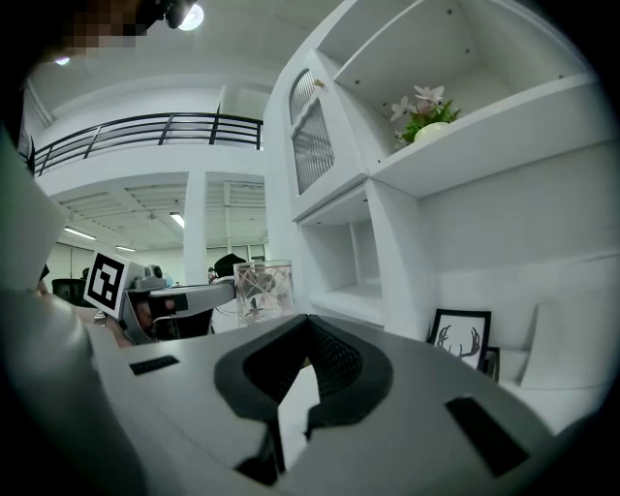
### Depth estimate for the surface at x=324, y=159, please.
31.6 centimetres.

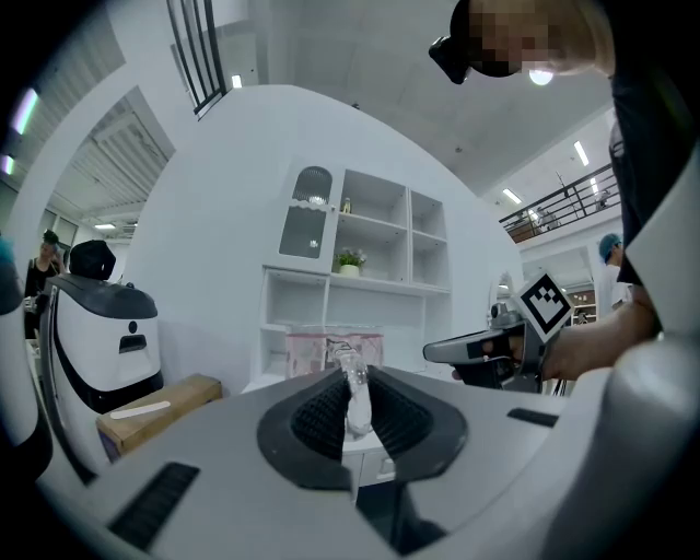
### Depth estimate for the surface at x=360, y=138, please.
125.1 centimetres.

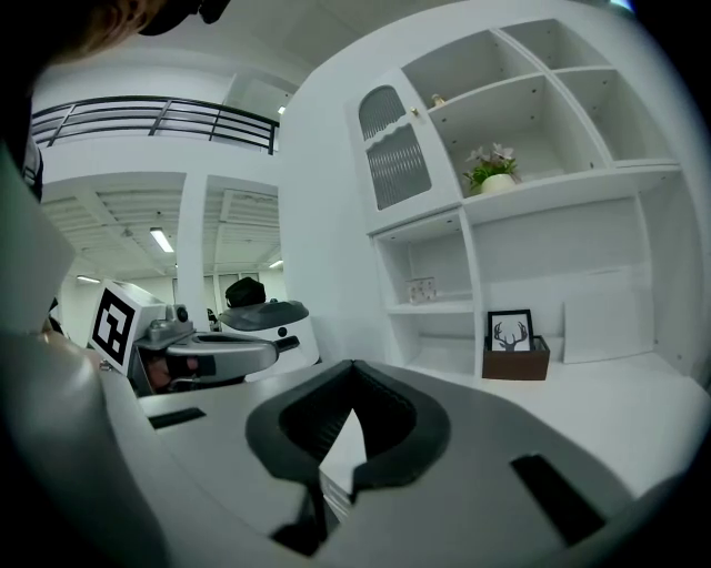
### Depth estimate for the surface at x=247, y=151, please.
142.9 centimetres.

